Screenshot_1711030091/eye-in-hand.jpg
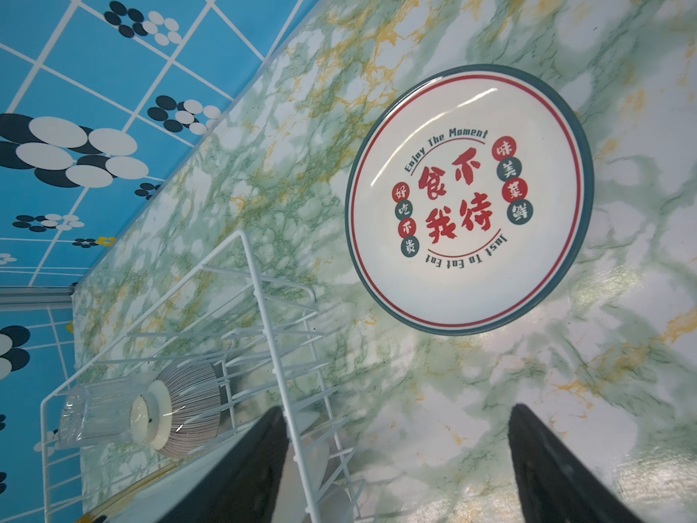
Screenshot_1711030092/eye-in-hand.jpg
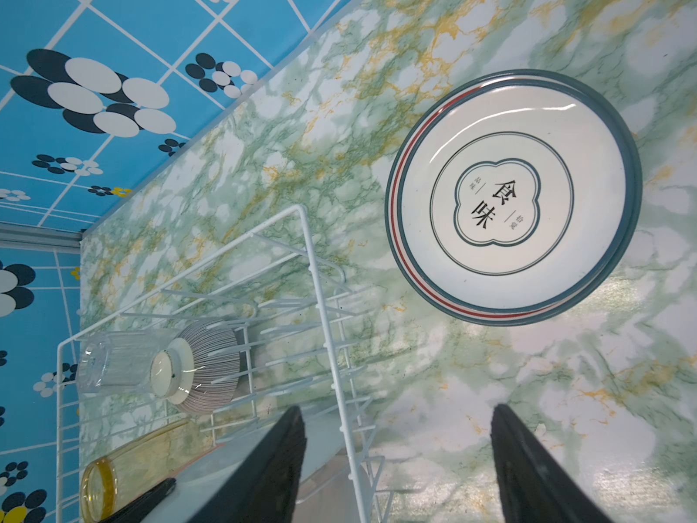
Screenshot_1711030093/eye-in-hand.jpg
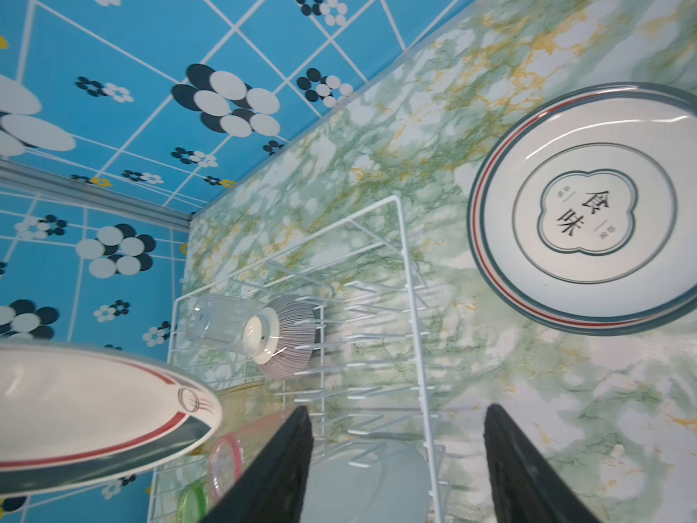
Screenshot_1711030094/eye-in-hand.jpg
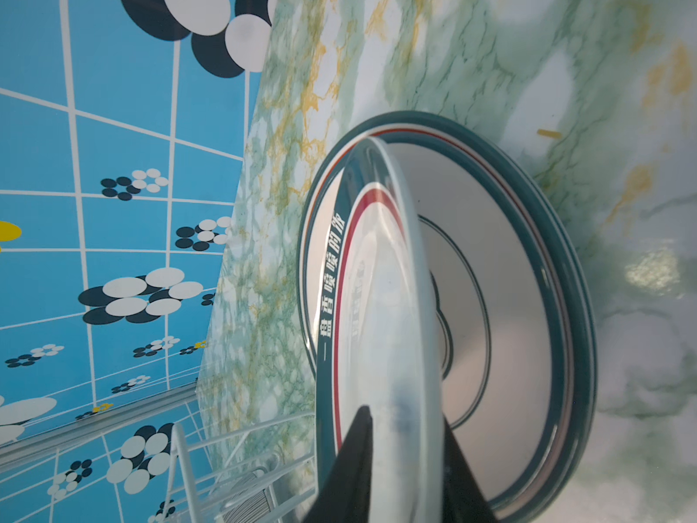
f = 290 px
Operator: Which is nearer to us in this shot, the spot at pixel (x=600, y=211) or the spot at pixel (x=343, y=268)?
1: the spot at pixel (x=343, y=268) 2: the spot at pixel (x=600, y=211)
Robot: 2: the spot at pixel (x=600, y=211)
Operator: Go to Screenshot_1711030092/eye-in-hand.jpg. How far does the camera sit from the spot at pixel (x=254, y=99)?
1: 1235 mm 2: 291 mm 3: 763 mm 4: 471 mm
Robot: 4: 471 mm
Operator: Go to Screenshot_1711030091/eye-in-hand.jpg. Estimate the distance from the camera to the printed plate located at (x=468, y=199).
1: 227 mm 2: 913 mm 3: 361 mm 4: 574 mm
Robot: 1: 227 mm
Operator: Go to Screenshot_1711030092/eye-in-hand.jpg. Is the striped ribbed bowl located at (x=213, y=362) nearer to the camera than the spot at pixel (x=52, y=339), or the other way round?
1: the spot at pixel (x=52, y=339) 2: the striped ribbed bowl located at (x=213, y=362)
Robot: 2: the striped ribbed bowl located at (x=213, y=362)
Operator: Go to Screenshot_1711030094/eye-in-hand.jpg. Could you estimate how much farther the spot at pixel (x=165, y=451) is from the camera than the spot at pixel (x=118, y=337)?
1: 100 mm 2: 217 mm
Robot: 2: 217 mm
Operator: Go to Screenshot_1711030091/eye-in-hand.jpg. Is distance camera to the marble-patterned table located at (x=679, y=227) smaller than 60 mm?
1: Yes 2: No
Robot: 2: No
